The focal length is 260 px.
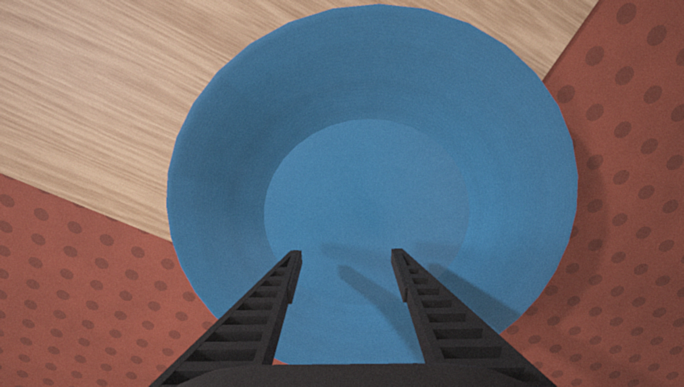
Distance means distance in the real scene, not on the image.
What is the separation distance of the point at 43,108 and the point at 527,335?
14.06 inches

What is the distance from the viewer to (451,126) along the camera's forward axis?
0.14 m

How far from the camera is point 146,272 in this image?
189 mm

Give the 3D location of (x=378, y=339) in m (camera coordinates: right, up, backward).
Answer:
(0.026, -0.105, -0.189)

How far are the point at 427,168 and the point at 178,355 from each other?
0.24 m

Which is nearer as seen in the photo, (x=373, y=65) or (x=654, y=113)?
(x=373, y=65)

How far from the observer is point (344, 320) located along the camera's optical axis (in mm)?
190

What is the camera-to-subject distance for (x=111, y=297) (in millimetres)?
197

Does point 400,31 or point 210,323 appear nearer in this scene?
point 400,31

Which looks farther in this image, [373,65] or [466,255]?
[466,255]

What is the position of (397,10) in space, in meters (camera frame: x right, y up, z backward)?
(0.023, 0.078, -0.112)

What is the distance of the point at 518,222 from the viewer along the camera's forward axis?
15.6cm

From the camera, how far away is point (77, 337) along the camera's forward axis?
0.21m

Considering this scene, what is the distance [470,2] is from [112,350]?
0.35m

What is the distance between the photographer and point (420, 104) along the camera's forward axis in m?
0.14

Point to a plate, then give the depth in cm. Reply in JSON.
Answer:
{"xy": [372, 177], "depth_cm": 15.7}

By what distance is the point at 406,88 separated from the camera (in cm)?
13.4

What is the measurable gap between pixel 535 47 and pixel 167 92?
0.20 meters
